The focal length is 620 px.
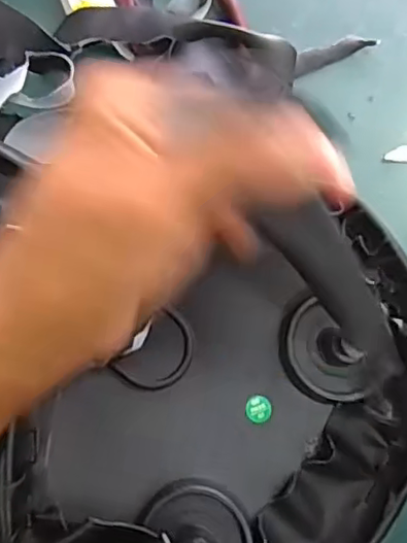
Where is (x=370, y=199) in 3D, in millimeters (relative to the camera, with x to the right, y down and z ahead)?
(81, -36, 306)

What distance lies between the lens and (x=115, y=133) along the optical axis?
6.22 inches

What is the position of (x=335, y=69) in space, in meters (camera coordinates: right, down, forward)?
(0.068, -0.105, 0.315)

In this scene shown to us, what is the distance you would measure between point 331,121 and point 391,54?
51 millimetres

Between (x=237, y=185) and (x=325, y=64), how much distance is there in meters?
0.190

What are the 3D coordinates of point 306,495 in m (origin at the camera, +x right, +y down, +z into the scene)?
(0.038, 0.084, 0.249)

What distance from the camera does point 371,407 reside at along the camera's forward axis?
0.233 metres

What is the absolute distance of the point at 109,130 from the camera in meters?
0.158

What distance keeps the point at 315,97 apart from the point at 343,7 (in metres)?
0.057

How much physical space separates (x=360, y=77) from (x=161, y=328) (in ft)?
0.566

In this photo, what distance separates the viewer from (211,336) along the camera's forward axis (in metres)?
0.249

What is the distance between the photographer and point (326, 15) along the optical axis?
321 mm

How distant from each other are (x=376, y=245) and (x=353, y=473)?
0.088 m

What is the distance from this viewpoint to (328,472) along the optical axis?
0.251 metres

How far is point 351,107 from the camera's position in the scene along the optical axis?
0.313 metres

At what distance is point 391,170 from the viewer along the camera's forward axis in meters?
0.309

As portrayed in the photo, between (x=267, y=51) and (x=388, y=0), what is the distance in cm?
8.7

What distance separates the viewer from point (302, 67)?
31.3 cm
